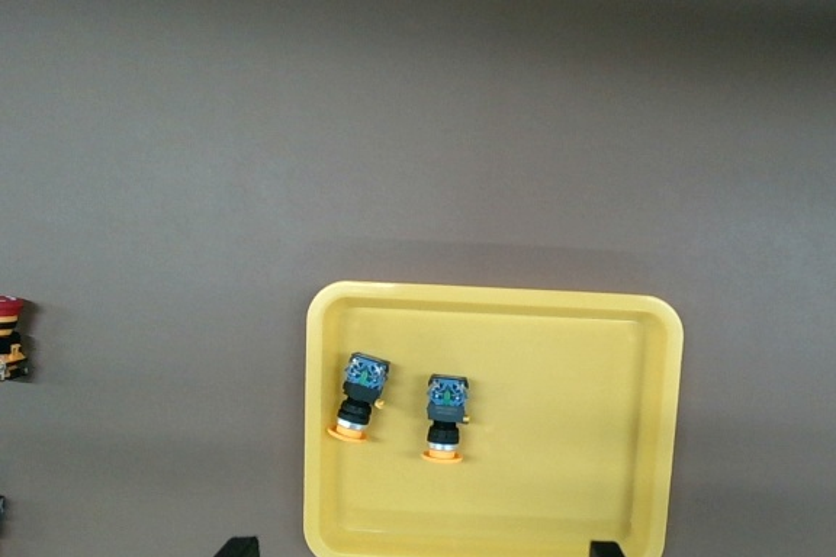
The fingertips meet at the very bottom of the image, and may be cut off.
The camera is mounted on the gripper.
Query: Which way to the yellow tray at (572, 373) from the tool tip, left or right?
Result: Right
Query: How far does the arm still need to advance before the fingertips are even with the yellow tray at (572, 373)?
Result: 14.3 inches
